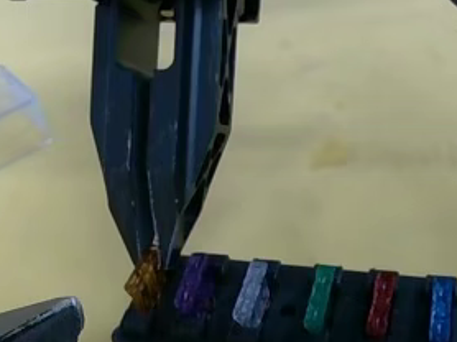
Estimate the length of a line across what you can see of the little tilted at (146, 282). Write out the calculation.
Real span ≈ 1.3 cm
Edges: (133, 305), (159, 261)
Span in the image = √((159 - 133)² + (305 - 261)²) = 51 px
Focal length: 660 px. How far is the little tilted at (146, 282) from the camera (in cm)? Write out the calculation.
Depth = focal length · real span / span in the image = 660 · 1.3 / 51 = 16.8 cm
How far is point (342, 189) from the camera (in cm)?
23.8
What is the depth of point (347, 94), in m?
0.280
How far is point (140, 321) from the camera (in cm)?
17.0
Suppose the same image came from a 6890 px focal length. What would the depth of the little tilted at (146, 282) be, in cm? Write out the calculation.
Depth = focal length · real span / span in the image = 6890 · 1.3 / 51 = 175.6 cm
